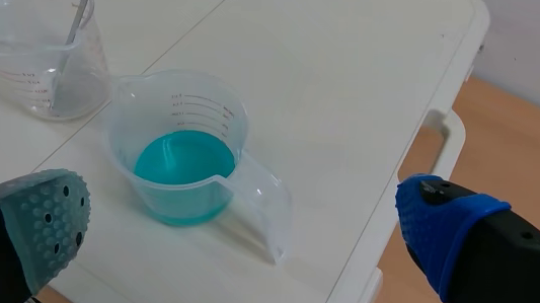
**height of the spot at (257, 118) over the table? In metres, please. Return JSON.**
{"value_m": 0.000}

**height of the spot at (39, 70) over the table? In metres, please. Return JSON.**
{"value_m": 0.060}

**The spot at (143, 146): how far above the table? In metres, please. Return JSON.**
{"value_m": 0.027}

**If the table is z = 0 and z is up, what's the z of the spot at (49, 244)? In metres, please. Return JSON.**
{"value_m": 0.201}

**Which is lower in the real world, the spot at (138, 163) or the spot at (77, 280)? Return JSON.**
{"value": "spot at (77, 280)"}

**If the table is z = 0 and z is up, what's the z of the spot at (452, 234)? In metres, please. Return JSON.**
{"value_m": 0.220}

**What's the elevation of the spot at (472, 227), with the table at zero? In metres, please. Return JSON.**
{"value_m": 0.226}

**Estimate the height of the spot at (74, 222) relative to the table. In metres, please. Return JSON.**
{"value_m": 0.196}

